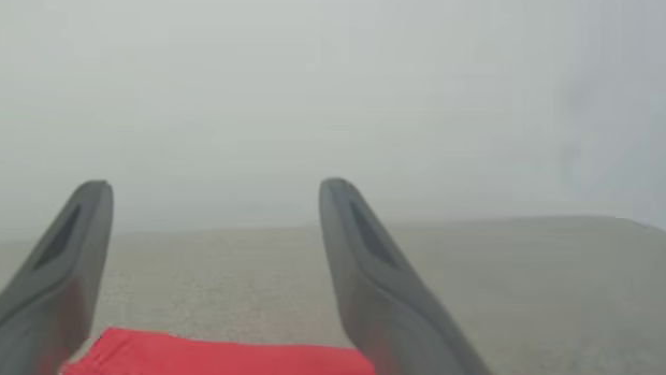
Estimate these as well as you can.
**Of the spot at [34, 39] and the spot at [356, 250], which one is farther from the camera?**
the spot at [34, 39]

**Which has the larger distance to the camera, the spot at [339, 201] or the spot at [593, 334]?**
the spot at [593, 334]

**Report the depth value at the spot at [59, 311].**
7.1 cm

**How far into the scene is the spot at [272, 247], counting from the camera?**
47.0 cm

**How far does the spot at [151, 41] lie from the point of view of this shot?**
53.1 cm

**How far is the spot at [272, 247] away from the spot at [356, 250]?**
38.8 cm

